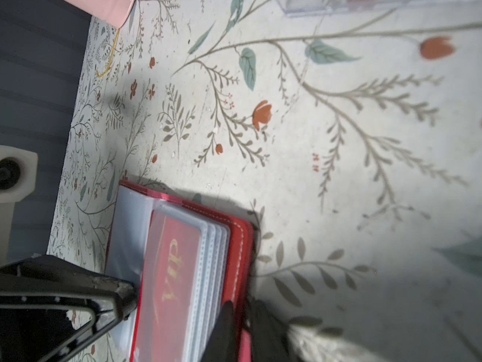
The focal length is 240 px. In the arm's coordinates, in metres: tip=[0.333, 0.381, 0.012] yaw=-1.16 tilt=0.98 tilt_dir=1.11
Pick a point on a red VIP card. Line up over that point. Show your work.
Red VIP card: at (173, 237)
Where the gripper would land: (248, 316)
Offset right in the image ≈ -0.030 m
Offset up in the image ≈ 0.027 m
Image right, in the arm's axes = (cos(yaw), sin(yaw)) = (cos(-1.16), sin(-1.16)) = (0.399, -0.917)
Image up, in the arm's axes = (-sin(yaw), cos(yaw)) = (0.917, 0.399)
Move = offset right · image right + offset up · image up = -0.030 · (0.399, -0.917) + 0.027 · (0.917, 0.399) = (0.013, 0.038) m
Target = tip + move = (0.333, 0.381) + (0.013, 0.038) = (0.346, 0.419) m
Distance to move = √(0.013² + 0.038²) = 0.040 m
Already lined up (within 0.02 m)? 0.040 ≥ 0.02, so no
